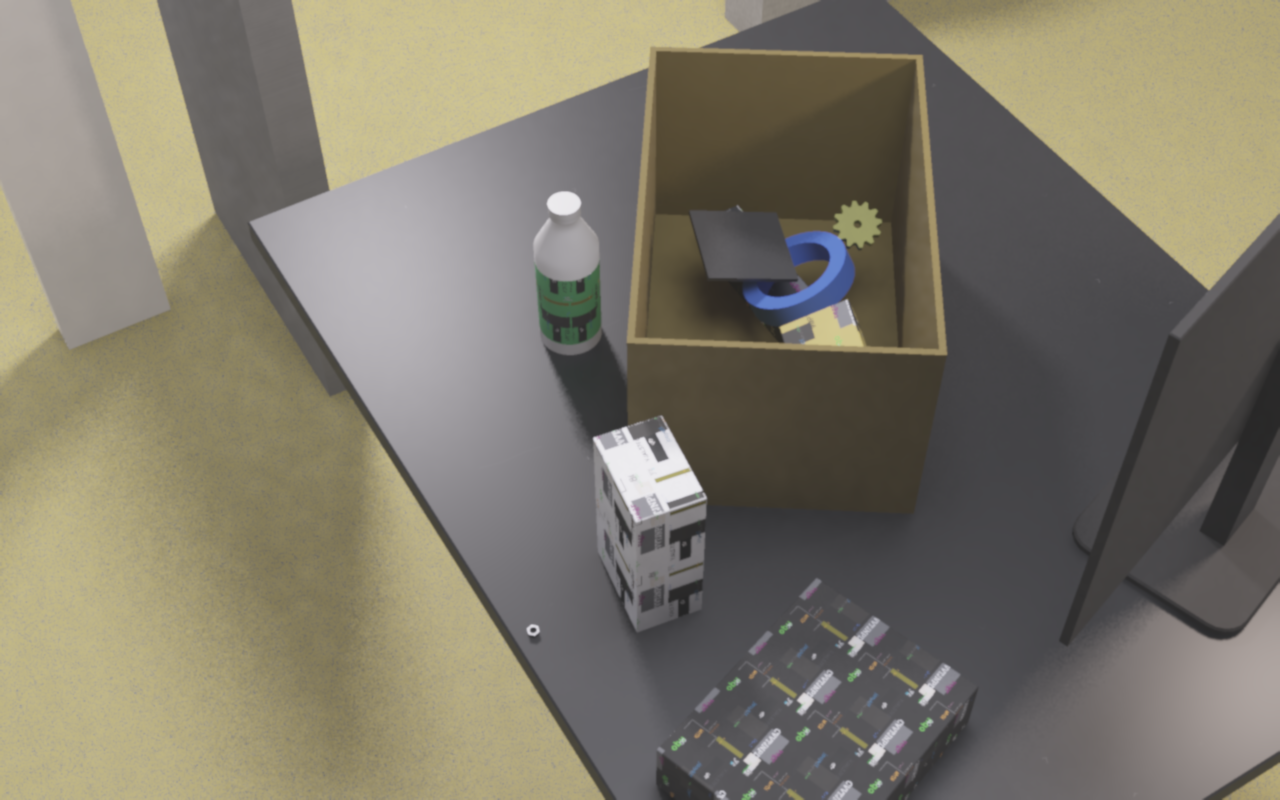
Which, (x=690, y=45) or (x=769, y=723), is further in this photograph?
(x=690, y=45)

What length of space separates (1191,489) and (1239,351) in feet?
0.64

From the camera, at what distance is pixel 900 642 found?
4.504 feet

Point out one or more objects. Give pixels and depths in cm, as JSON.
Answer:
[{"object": "tile", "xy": [742, 246], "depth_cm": 161.8}, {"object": "bottle", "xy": [568, 278], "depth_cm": 156.9}]

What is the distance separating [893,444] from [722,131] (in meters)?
0.41

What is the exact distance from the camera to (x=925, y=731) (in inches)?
52.01

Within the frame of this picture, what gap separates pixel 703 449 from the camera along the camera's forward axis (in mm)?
1472

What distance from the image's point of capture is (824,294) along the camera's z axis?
5.140 feet

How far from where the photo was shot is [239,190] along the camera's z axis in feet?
8.95

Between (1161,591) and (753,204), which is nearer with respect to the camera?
(1161,591)

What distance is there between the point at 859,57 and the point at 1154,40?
6.489 feet

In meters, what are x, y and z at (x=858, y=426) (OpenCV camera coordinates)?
(0.187, 0.023, 1.436)

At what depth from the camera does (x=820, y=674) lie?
1.35m

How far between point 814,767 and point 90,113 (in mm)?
1728

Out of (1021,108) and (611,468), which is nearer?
(611,468)

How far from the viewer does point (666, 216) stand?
5.811ft

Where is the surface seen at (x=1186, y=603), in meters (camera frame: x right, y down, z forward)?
(0.474, 0.176, 1.454)

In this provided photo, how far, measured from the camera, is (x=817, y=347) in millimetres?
1365
